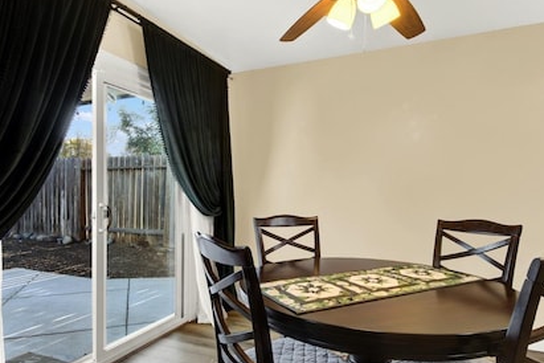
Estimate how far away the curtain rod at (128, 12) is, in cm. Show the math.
Endpoints: (110, 3), (141, 21)
Actual span ≈ 22.7 cm
Apparent span = √((141 - 110)² + (21 - 3)²) = 36 px
Focal length ≈ 350 px
Depth = focal length · actual span / apparent span = 350 · 22.7 / 36 = 220.7 cm
